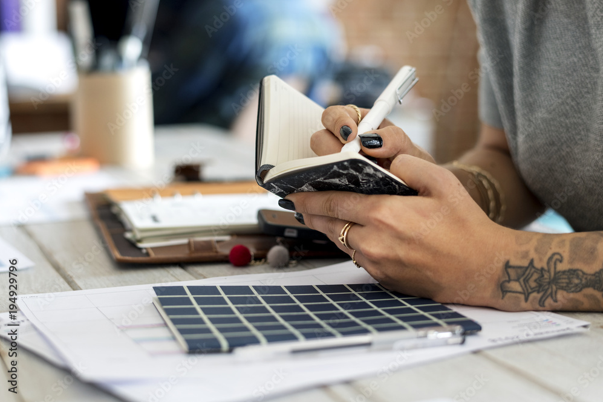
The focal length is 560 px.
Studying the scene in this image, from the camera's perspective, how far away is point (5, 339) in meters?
0.45

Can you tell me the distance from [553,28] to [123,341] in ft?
2.09

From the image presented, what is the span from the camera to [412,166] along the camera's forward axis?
530 millimetres

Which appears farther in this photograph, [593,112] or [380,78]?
[380,78]

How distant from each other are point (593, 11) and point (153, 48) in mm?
2393

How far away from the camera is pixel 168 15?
8.94 feet

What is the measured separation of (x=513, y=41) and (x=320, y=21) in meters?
1.95

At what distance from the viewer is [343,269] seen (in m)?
0.63

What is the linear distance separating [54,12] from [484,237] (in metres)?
3.22

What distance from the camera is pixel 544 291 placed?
0.52 m

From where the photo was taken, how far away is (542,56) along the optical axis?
74 cm

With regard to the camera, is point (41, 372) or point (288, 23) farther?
point (288, 23)

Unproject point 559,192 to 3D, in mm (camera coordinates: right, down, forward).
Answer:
(362, -12, 786)

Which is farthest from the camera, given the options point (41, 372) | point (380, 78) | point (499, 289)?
point (380, 78)

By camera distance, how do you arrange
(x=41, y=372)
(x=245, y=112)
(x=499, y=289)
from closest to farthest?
(x=41, y=372)
(x=499, y=289)
(x=245, y=112)

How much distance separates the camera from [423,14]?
369cm

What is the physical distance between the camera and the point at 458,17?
3765 millimetres

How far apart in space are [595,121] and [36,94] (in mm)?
2759

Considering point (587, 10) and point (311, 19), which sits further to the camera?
point (311, 19)

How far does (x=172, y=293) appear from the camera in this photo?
1.63ft

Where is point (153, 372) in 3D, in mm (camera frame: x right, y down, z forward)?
(-100, 116, 377)

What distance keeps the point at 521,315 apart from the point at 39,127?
3042 millimetres

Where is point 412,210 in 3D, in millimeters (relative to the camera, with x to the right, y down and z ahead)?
(103, 8, 522)
